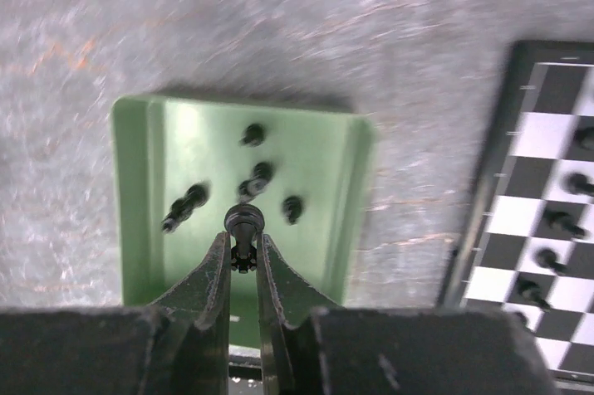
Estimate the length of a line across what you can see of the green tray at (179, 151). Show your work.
Actual size ≈ 19.1 cm
Edge pixels: (118, 200), (363, 196)
Size in pixels = sqrt((363 - 118)^2 + (200 - 196)^2) = 245 px
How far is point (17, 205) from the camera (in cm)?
35.7
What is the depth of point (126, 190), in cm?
28.3
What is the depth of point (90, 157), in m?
0.327
